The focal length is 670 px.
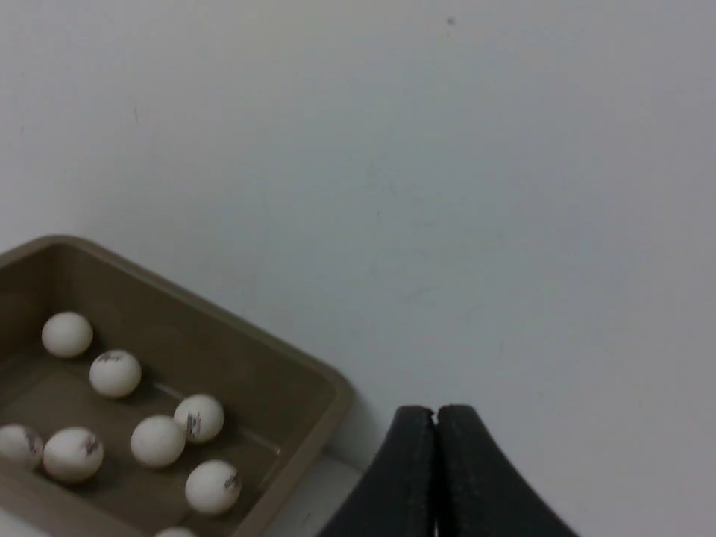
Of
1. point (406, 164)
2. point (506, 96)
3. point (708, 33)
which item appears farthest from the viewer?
point (406, 164)

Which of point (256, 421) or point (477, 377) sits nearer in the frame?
point (477, 377)

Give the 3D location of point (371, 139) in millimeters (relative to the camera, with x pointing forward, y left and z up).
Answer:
(476, -9, 90)

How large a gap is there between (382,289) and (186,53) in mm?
223

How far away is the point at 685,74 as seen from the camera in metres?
0.381

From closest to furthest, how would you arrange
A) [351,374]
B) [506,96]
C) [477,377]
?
[506,96]
[477,377]
[351,374]

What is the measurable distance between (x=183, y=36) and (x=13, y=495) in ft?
1.079

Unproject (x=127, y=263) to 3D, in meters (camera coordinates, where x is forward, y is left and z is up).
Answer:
(0.607, 0.198, 0.004)

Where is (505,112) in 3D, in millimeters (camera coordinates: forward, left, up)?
(430, -95, 100)

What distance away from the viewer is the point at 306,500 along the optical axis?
0.573 meters

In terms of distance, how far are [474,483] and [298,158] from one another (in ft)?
1.433

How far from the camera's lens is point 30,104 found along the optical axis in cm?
58.0

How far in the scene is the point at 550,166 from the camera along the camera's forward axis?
0.434 metres

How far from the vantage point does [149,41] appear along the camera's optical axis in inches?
20.05

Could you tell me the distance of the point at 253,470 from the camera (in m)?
0.581

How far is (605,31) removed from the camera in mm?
387

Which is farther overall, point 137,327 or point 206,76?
point 137,327

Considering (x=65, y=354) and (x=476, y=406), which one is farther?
(x=65, y=354)

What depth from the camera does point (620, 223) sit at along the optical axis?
0.433 meters

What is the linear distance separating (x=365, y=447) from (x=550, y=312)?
0.225 metres

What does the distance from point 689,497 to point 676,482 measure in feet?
0.052

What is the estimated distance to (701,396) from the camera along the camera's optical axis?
1.528 feet

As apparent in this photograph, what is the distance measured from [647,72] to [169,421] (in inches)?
16.82
